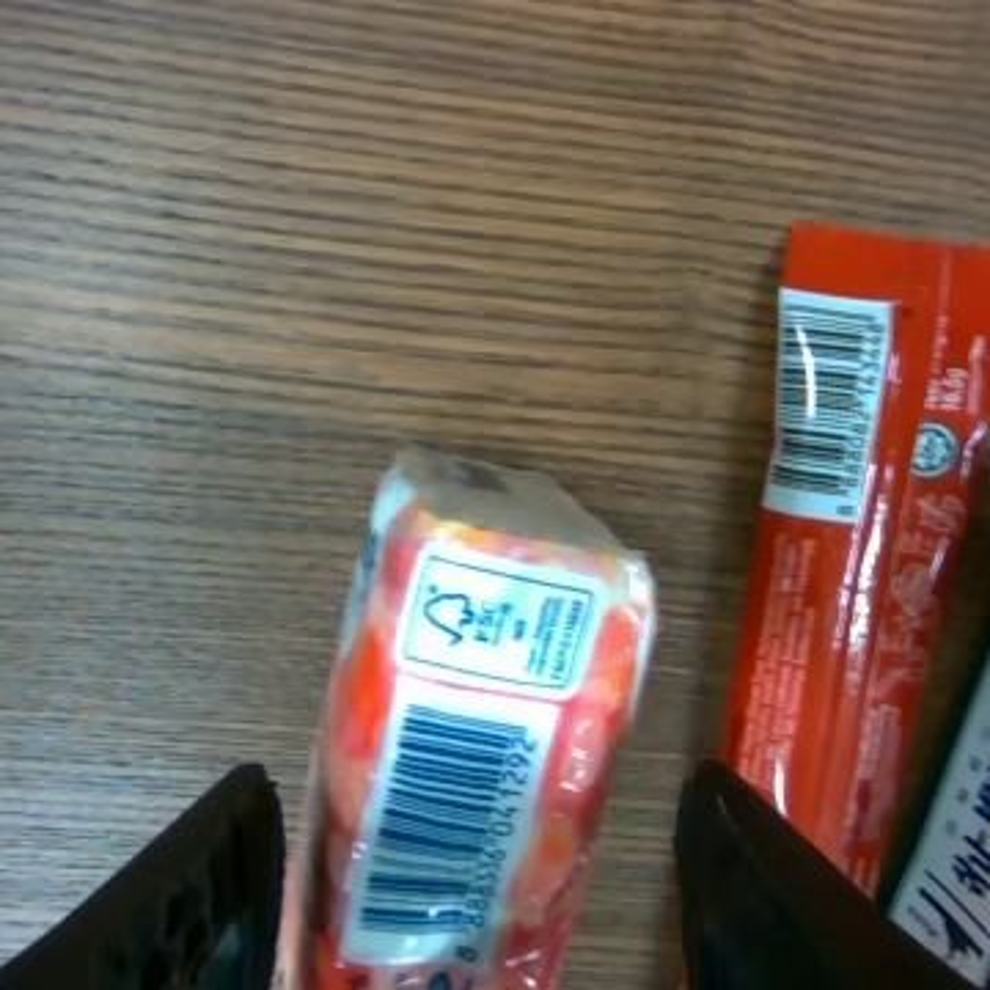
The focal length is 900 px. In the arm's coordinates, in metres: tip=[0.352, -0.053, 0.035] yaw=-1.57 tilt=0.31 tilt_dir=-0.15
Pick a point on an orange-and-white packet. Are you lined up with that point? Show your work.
Orange-and-white packet: pixel (485, 661)
Going straight down, the gripper lands at: (476, 813)
Offset right in the picture ≈ 0.000 m
Offset up in the picture ≈ 0.020 m
Picture right, in the arm's axes = (cos(yaw), sin(yaw)) = (cos(-1.57), sin(-1.57)) = (0.001, -1.000)
Picture up, in the arm's axes = (-sin(yaw), cos(yaw)) = (1.000, 0.001)
Move = offset right * picture right + offset up * picture up = 0.000 * (0.001, -1.000) + 0.020 * (1.000, 0.001) = (0.020, 0.000) m
Goal = tip + move = (0.352, -0.053) + (0.020, 0.000) = (0.372, -0.053) m
Length of the move = sqrt(0.020^2 + 0.000^2) = 0.02000 m
Lined up (within 0.02 m)? 0.02000 >= 0.02, so no
